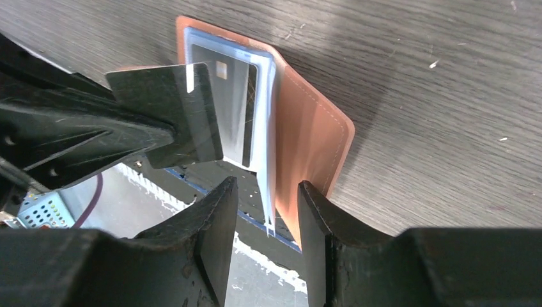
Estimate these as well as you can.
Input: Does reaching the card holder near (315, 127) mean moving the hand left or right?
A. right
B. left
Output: A
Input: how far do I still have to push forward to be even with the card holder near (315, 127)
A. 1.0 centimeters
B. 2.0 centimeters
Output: B
